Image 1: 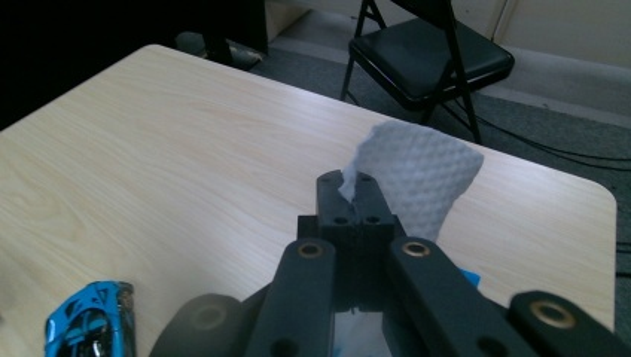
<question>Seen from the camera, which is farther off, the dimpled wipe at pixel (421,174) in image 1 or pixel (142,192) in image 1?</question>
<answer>pixel (142,192) in image 1</answer>
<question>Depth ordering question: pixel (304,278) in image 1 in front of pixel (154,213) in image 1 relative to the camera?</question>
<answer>yep</answer>
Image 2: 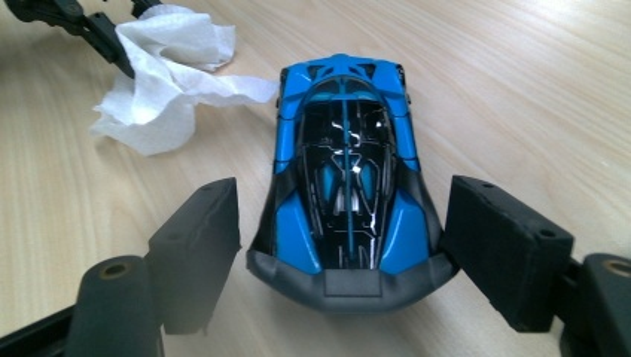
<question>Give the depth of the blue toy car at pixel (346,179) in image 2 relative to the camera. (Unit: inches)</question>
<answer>4.9 inches</answer>
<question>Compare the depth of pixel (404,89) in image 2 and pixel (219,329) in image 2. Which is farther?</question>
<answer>pixel (404,89) in image 2</answer>
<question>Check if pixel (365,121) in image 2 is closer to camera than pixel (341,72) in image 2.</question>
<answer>yep</answer>
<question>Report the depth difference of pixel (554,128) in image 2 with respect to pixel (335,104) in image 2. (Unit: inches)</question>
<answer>1.1 inches</answer>
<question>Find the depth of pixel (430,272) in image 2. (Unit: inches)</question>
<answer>3.9 inches</answer>
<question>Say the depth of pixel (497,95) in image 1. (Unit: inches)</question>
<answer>61.3 inches</answer>
